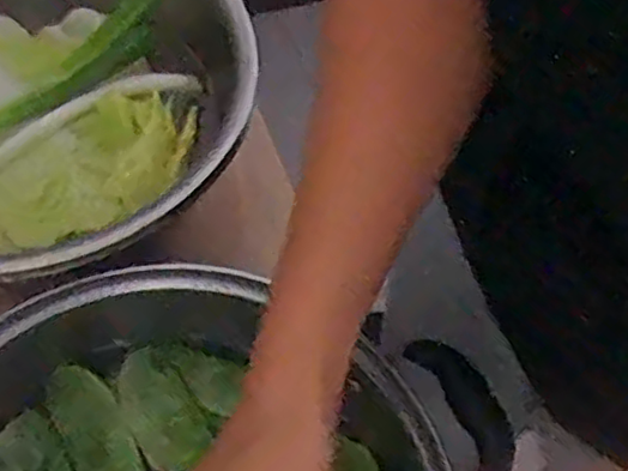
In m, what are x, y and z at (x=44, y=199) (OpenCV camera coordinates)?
(-0.169, -0.023, 0.472)

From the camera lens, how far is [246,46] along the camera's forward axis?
456 millimetres

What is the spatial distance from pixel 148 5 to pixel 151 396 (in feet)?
0.846

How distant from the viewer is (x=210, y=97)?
52.6 centimetres

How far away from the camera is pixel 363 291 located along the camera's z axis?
30.3 centimetres

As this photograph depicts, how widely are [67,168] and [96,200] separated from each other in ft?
0.100

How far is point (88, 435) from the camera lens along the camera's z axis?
40.5cm

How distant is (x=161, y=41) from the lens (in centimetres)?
50.8

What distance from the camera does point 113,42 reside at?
0.505 m

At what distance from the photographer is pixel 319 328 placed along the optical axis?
0.295 meters

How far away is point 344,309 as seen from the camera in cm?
30.0

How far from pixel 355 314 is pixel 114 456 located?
18.0 cm

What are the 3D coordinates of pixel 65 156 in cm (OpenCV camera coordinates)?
(-16.0, -5.1, 48.5)

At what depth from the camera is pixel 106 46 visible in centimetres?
50.5

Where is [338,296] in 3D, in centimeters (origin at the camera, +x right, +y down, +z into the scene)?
(0.9, 2.4, 29.9)
